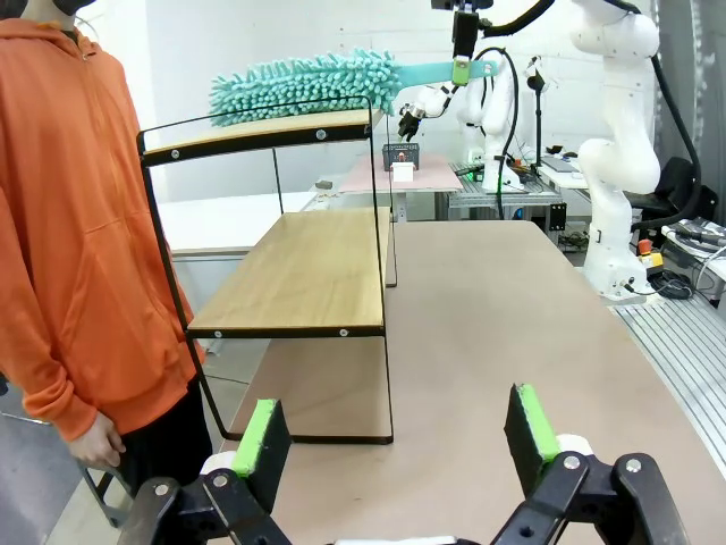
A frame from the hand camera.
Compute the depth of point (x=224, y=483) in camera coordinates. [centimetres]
about 9.3 cm
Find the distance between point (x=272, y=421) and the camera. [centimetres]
about 12.5 cm
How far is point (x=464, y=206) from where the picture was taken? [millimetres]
about 2056 mm
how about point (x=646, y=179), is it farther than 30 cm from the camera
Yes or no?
yes
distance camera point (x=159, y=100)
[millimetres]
about 1659 mm
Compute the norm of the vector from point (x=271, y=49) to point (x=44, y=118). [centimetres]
about 342.1 cm
